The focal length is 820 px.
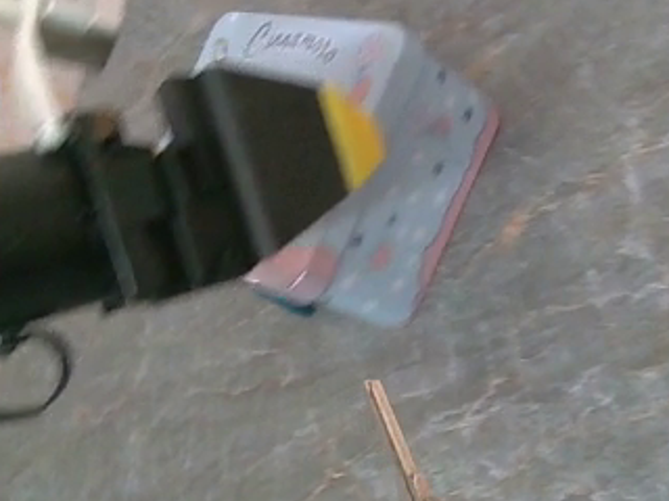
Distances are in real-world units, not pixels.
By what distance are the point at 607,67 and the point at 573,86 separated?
0.71 inches

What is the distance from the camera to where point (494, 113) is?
402 millimetres

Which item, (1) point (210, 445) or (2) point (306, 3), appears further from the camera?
(2) point (306, 3)

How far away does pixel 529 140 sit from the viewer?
15.04 inches

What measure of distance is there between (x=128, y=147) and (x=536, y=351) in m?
0.18

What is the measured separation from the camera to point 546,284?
0.35m

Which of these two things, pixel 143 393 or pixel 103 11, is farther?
pixel 143 393

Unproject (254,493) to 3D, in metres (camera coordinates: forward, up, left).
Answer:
(0.445, -0.131, 0.042)

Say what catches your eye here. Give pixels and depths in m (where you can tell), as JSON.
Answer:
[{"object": "key", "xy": [406, 456]}, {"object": "tin", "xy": [414, 178], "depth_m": 0.379}]

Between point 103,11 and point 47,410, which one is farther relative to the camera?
point 47,410

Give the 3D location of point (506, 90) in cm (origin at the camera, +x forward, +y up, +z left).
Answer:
(40.4, 8.0, -8.7)

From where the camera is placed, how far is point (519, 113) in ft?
1.29

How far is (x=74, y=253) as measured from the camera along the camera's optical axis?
0.27 m

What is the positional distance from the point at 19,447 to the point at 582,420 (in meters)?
0.50

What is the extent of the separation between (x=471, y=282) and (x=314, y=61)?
126 mm

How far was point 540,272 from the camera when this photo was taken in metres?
0.35

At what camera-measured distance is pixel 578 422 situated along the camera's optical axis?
12.31 inches

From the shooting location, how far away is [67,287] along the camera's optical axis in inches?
10.73
